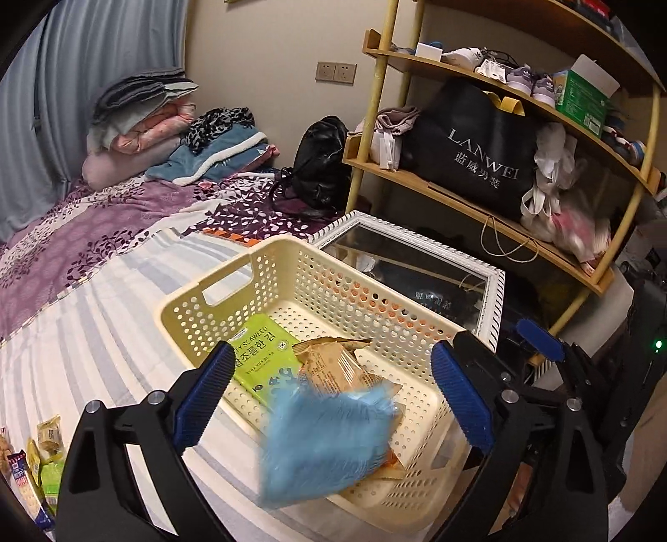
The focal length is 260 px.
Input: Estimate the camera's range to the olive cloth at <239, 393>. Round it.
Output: Olive cloth not visible
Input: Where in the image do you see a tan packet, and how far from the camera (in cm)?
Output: <334, 367>, 22 cm
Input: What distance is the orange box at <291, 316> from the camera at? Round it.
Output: Not in frame
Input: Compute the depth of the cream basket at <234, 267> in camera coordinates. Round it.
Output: 27 cm
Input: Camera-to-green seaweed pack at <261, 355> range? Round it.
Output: 26 cm
